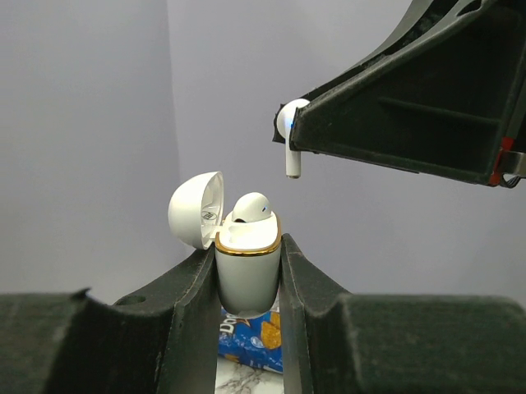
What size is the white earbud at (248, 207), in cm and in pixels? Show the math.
Real size ≈ 1.5 cm
Opposite edges: (234, 207), (269, 207)
Size in the image = 269 − 234 = 35 px
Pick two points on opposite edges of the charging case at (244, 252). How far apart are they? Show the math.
Real size ≈ 5.1 cm
Opposite edges: (193, 178), (275, 297)
Size in the image = √((275 − 193)² + (297 − 178)²) = 145 px
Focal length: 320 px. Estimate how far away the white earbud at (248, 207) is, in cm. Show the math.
Depth = focal length × real size ÷ size in the image = 320 × 1.5 ÷ 35 = 13.7 cm
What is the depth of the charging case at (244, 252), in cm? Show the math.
Depth = focal length × real size ÷ size in the image = 320 × 5.1 ÷ 145 = 11.3 cm
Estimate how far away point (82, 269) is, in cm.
68.0
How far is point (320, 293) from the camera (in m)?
0.08
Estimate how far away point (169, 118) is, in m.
0.85
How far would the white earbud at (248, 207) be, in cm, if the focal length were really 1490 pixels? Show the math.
Depth = focal length × real size ÷ size in the image = 1490 × 1.5 ÷ 35 = 63.9 cm
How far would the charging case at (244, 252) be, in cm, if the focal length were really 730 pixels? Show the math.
Depth = focal length × real size ÷ size in the image = 730 × 5.1 ÷ 145 = 25.7 cm
